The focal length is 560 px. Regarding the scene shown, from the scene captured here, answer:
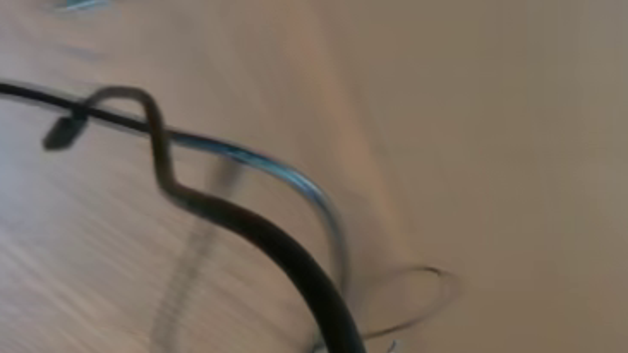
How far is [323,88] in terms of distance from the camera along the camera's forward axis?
61.5 cm

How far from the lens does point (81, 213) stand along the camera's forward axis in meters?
0.38

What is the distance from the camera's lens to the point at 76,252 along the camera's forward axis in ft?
1.23

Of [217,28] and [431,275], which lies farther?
[431,275]

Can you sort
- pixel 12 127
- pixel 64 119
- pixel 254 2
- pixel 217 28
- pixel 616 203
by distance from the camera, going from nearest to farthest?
pixel 12 127, pixel 64 119, pixel 217 28, pixel 254 2, pixel 616 203

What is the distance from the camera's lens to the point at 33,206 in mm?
349

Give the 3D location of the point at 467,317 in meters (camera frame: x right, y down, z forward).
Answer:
(0.294, 0.270, 1.032)

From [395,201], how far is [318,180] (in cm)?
21.0

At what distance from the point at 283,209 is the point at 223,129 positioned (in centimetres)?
11.8

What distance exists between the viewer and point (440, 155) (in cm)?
71.3

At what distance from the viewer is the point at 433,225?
0.84 metres

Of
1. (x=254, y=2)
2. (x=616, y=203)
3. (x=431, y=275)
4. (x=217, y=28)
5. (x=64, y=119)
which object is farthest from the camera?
(x=431, y=275)

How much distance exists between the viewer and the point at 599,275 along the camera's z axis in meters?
0.77

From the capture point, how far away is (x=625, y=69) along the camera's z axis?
0.52m

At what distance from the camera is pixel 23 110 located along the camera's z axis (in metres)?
0.34

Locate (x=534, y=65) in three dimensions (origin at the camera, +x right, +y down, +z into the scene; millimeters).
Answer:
(227, -114, 558)

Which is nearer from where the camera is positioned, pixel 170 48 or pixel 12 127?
pixel 12 127

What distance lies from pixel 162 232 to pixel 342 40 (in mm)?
315

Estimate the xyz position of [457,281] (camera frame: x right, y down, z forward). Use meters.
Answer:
(0.248, 0.182, 0.938)

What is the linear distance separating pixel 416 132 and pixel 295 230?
218 millimetres

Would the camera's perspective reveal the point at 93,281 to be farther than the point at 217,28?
No

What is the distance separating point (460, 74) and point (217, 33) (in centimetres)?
27.3

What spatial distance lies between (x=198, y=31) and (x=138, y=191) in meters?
0.14
